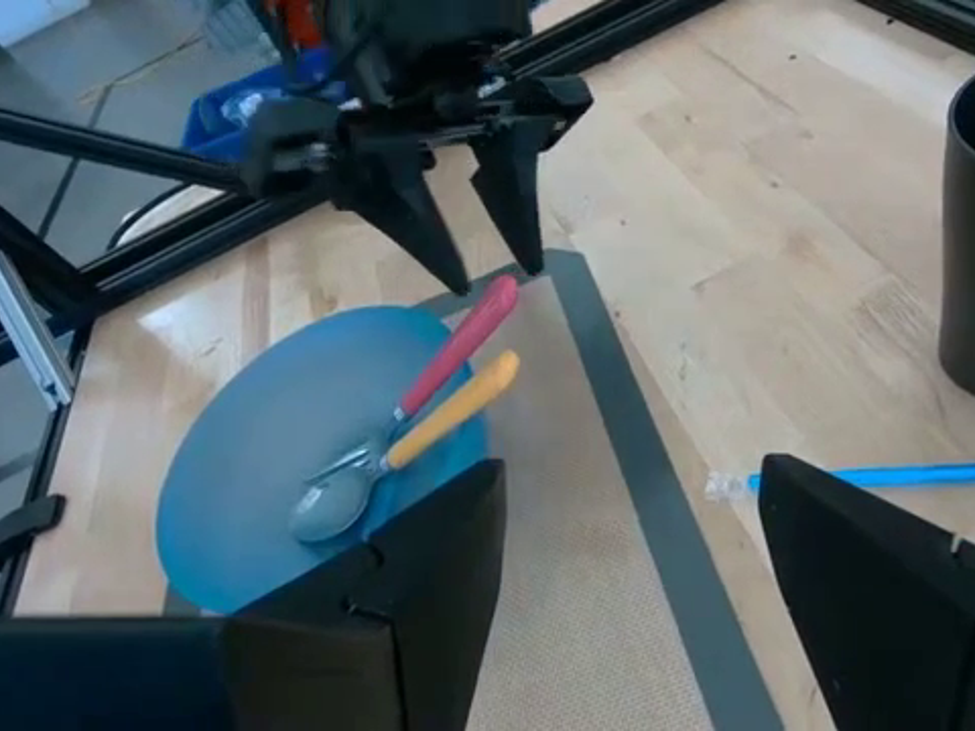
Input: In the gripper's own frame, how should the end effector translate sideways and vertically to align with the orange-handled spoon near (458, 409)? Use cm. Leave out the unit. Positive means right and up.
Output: [-5.8, -6.1]
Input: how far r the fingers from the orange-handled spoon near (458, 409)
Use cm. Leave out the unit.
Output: 18.5
